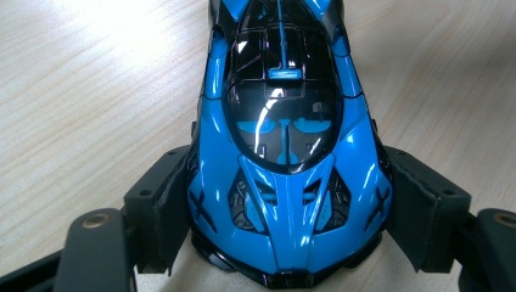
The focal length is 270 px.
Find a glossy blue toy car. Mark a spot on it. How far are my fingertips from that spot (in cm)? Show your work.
Where the fingertips would meet: at (280, 163), depth: about 11.4 cm
Glossy blue toy car: at (289, 196), depth: about 7.5 cm
Ahead = object depth - fingertip depth = 7.5 - 11.4 = -3.9 cm
Right of the fingertips: about -0.1 cm
Down from the fingertips: about 0.7 cm
Distance = sqrt(ahead^2 + right^2 + down^2) = sqrt((-3.9)^2 + (-0.1)^2 + 0.7^2) = 4.0 cm
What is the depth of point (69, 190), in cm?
10.8
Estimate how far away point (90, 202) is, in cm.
10.6
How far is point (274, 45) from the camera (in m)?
0.089
